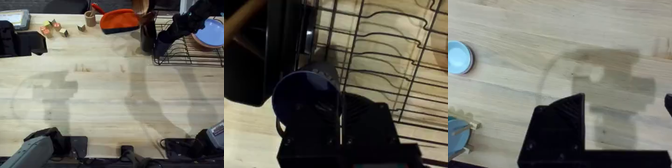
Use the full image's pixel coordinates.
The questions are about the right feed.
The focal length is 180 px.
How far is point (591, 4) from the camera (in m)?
0.422
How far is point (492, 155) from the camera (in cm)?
47.7
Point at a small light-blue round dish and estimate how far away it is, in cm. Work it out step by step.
Pixel: (456, 57)
Opposite edges: (456, 40), (456, 74)
Apparent size = 74 - 40 = 34 px
True size ≈ 8.3 cm
Depth = focal length × true size / apparent size = 180 × 8.3 / 34 = 43.9 cm
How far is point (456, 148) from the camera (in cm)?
44.4
